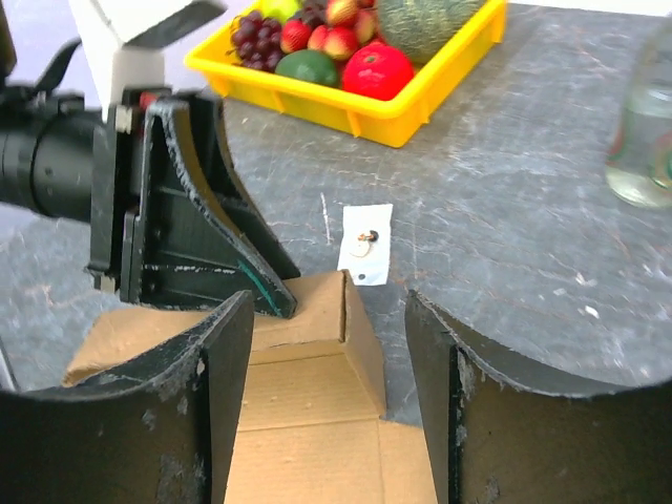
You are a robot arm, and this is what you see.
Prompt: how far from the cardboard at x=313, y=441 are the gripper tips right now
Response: 17.0cm

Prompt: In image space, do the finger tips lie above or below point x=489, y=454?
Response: above

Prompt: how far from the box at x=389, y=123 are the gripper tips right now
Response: 28.8cm

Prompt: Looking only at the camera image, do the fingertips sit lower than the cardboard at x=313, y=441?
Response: no

